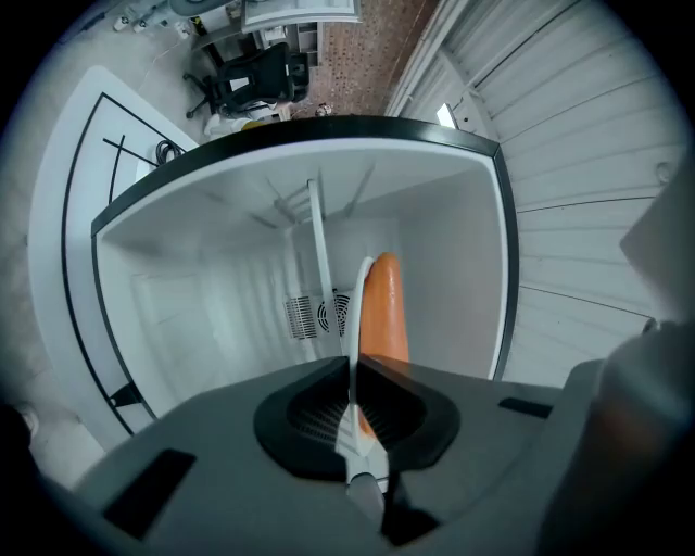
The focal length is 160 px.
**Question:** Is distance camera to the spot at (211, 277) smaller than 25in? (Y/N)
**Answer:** Y.

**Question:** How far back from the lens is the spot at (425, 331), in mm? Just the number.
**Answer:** 255

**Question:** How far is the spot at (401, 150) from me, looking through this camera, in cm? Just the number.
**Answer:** 9.3

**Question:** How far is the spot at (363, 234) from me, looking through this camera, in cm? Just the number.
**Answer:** 29.1

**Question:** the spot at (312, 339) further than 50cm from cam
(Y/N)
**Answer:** N.

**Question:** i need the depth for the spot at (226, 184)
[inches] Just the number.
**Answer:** 3.7

